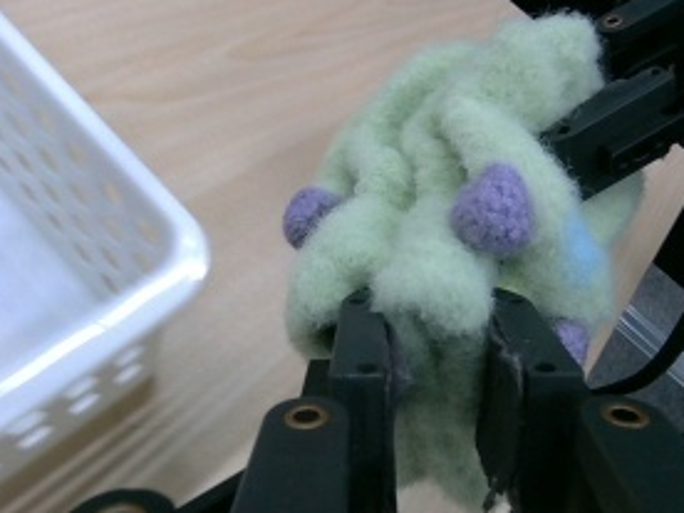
(1) With 12 o'clock as straight ahead, which is closer to the direction of the basket at (x=35, y=246) for a viewer at the camera looking where it looks: 9 o'clock or 3 o'clock?
Solution: 9 o'clock.
(2) Which half, bottom or top, does the purple bump at (x=491, y=221) occupy after the frame is given a three-quarter turn clockwise?
Solution: Top.
